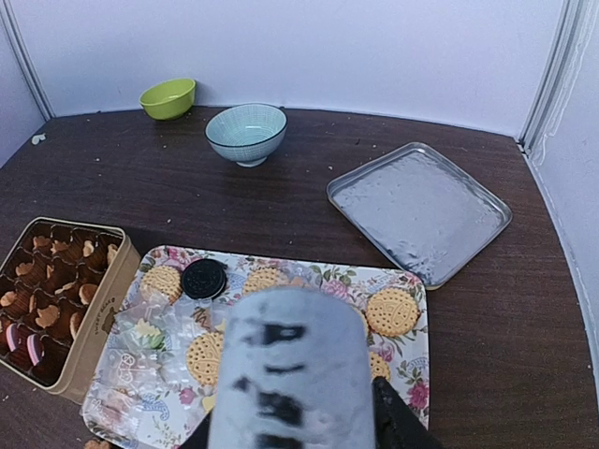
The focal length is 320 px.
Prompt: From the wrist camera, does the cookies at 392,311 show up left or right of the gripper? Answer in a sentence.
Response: In the photo, the cookies at 392,311 is found to the right of the gripper.

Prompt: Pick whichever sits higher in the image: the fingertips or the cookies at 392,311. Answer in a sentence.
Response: In the image, the cookies at 392,311 appears higher than the fingertips.

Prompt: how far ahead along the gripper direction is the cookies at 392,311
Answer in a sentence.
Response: The cookies at 392,311 lies ahead of the gripper tips, along the gripper axis, by 15.6 cm.

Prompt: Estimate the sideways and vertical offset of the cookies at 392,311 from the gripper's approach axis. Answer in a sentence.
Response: The sideways and vertical offset from the gripper's axis to the cookies at 392,311 is 7.8 cm right and 9.8 cm down.

